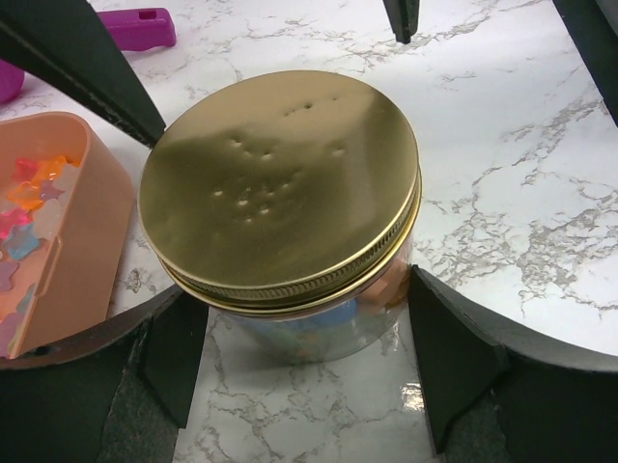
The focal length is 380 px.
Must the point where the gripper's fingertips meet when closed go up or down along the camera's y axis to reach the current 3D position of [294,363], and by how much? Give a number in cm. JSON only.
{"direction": "down", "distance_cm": 3.1}

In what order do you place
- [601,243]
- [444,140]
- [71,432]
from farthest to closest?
[444,140]
[601,243]
[71,432]

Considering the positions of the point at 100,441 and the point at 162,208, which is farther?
the point at 162,208

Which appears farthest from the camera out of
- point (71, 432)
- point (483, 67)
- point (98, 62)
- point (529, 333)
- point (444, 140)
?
point (483, 67)

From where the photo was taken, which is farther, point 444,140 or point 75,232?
point 444,140

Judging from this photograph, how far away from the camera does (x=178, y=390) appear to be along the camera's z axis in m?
0.106

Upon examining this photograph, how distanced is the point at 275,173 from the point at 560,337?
117mm

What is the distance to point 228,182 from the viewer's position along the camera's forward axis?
3.94 inches

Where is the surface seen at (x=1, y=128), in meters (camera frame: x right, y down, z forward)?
(-0.162, -0.054, 0.194)

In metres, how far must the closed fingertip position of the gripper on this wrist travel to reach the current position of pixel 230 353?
0.044

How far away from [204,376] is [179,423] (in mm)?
41

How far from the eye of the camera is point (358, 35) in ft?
0.838

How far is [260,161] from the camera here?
0.335ft

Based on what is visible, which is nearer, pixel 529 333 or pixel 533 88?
pixel 529 333

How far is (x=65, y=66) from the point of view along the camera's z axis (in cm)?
9.6

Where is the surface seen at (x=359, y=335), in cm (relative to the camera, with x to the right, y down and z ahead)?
(1.6, 3.5, 13.1)

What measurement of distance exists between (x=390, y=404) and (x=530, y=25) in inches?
9.33

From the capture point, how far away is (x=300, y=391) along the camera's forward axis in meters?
0.140

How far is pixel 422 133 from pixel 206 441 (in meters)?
0.171

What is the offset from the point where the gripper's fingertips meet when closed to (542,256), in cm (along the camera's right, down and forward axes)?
(9.3, -0.9, 0.2)

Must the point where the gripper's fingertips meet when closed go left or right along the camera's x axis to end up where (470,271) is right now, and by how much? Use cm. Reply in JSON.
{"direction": "right", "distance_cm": 6.5}

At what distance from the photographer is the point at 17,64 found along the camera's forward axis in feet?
0.300

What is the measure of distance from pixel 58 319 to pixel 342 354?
0.105 meters

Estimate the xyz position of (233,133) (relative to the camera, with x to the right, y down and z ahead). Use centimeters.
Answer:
(-2.4, -2.9, 11.0)

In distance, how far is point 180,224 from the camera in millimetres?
95

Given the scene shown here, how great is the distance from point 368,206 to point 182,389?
75 millimetres

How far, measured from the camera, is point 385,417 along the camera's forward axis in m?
0.130
